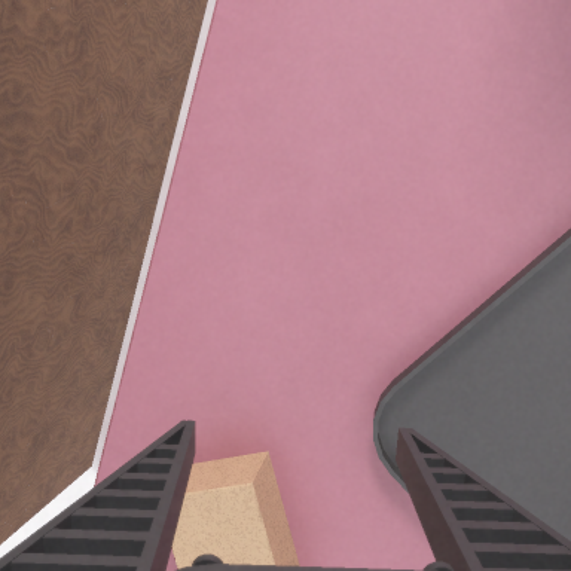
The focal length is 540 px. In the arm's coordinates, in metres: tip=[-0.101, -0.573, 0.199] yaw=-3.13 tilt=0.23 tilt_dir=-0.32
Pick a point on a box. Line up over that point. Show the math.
Box: pixel (234, 515)
Spot straight below the gripper: (336, 342)
Offset right in the image ≈ -0.038 m
Offset up in the image ≈ -0.076 m
Image right, in the arm's axes = (cos(yaw), sin(yaw)) = (cos(-3.13), sin(-3.13)) = (-1.000, -0.012)
Image up, in the arm's axes = (-sin(yaw), cos(yaw)) = (0.012, -1.000)
Move = offset right * image right + offset up * image up = -0.038 * (-1.000, -0.012) + (-0.076) * (0.012, -1.000) = (0.037, 0.076) m
New position = tip + move = (-0.101, -0.573) + (0.037, 0.076) = (-0.064, -0.497) m
Distance to move = sqrt(0.037^2 + 0.076^2) = 0.085 m
Lined up already (within 0.02 m)? 0.085 >= 0.02, so no
